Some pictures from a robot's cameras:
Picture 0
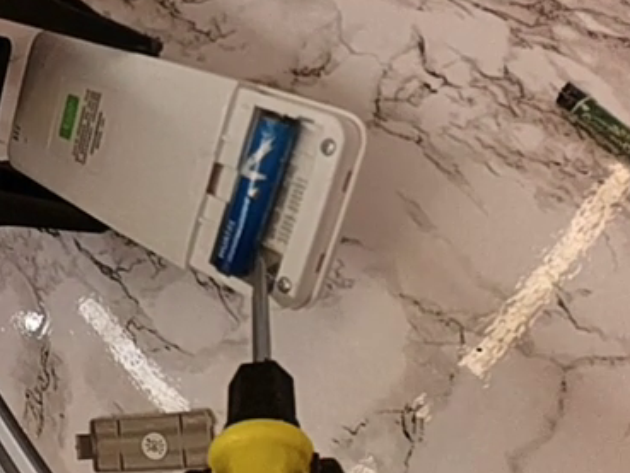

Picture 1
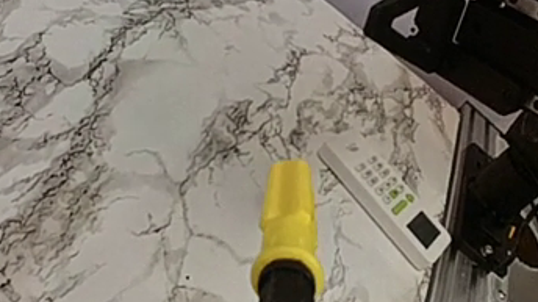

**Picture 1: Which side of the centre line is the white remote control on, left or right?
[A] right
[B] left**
A

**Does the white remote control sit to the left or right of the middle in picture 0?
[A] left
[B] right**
A

